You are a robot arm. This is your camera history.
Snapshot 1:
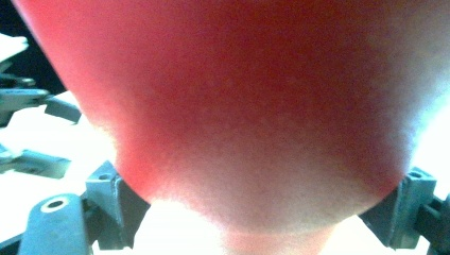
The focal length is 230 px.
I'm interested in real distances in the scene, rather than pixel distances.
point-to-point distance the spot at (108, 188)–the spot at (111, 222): 0.5 inches
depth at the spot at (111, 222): 2.7 inches
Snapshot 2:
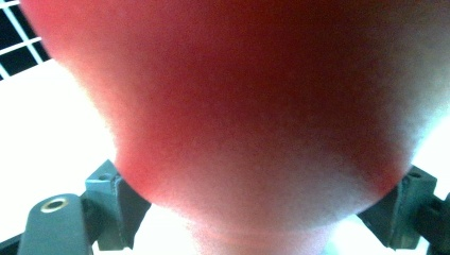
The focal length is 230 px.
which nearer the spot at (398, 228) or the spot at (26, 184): The spot at (398, 228)
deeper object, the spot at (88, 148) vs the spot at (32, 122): The spot at (32, 122)
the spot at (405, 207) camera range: 2.6 inches
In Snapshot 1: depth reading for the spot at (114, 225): 2.7 inches
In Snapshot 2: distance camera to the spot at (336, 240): 5.2 inches
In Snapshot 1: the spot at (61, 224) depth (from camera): 2.2 inches
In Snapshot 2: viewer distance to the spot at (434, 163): 6.7 inches
